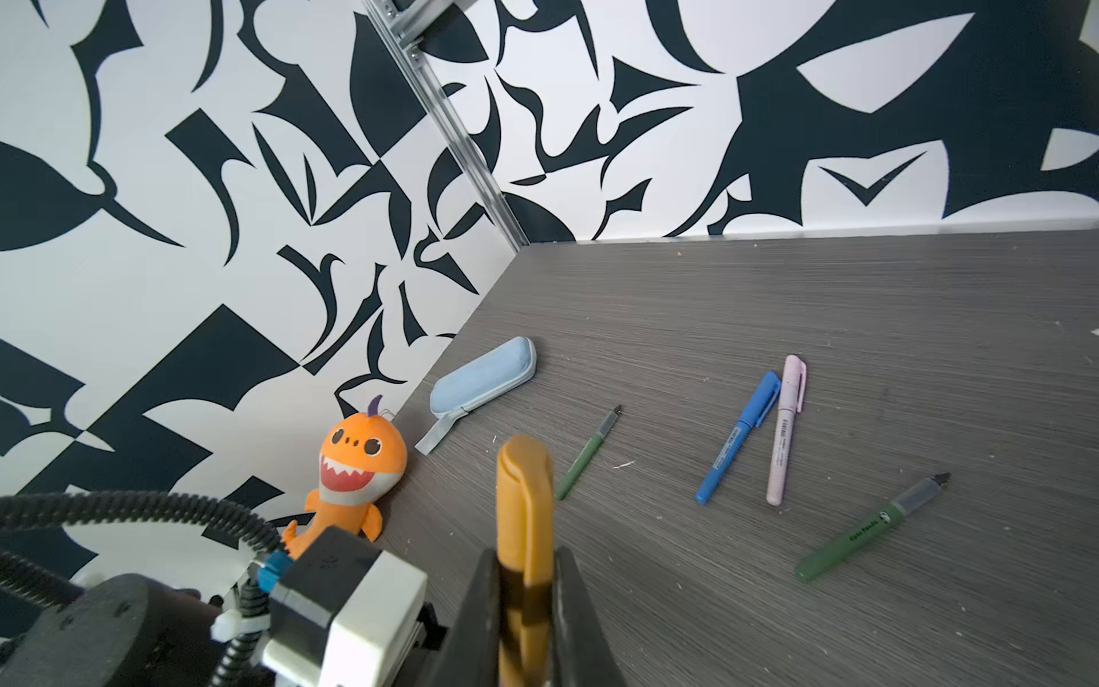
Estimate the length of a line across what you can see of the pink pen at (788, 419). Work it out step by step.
True span ≈ 13.6 cm
Endpoints: (775, 506), (798, 356)
Span in the image = √((798 - 775)² + (506 - 356)²) = 152 px
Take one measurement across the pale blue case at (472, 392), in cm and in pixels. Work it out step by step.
True span ≈ 6.8 cm
Endpoints: (456, 369), (482, 405)
Span in the image = √((482 - 456)² + (405 - 369)²) = 44 px
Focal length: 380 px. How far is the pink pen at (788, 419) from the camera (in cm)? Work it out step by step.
Depth = focal length × true span / span in the image = 380 × 13.6 / 152 = 34.0 cm
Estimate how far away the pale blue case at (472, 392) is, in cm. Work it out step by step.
Depth = focal length × true span / span in the image = 380 × 6.8 / 44 = 58.7 cm
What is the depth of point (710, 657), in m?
0.28
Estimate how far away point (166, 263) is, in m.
0.50
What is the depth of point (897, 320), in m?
0.35
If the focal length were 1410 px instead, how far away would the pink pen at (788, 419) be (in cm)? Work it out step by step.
Depth = focal length × true span / span in the image = 1410 × 13.6 / 152 = 126.2 cm
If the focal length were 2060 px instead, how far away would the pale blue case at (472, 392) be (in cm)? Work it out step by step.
Depth = focal length × true span / span in the image = 2060 × 6.8 / 44 = 318.4 cm
